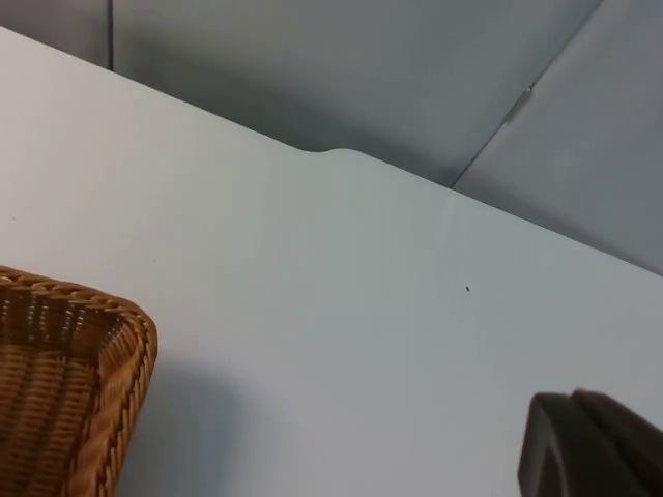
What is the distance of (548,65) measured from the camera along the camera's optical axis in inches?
23.03

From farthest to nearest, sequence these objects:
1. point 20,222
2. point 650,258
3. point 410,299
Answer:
point 650,258 > point 410,299 > point 20,222

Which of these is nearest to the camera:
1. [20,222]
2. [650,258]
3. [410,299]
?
[20,222]

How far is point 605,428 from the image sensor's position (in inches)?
4.01

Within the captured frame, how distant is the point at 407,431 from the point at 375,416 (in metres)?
0.03

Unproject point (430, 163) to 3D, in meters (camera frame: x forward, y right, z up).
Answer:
(0.720, 0.114, 0.118)

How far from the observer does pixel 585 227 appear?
0.74m

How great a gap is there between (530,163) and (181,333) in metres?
0.41

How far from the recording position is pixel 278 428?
513 millimetres

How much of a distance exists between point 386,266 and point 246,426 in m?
0.21

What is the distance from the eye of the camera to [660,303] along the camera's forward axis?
714 mm

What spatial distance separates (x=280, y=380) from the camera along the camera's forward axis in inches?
20.99

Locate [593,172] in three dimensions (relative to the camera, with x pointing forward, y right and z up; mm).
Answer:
(674, 278, 100)

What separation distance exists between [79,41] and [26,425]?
1.492 feet

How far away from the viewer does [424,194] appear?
687mm

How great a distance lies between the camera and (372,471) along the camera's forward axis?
519 millimetres

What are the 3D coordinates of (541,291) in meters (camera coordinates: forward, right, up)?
(0.669, 0.222, -0.026)

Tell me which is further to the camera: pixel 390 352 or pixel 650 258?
pixel 650 258

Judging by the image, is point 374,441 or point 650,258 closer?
point 374,441

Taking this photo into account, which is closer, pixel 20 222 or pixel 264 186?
pixel 20 222

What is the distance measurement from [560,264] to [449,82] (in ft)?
0.78

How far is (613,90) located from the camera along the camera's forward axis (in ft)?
1.93

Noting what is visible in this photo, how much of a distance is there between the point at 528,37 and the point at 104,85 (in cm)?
40.4
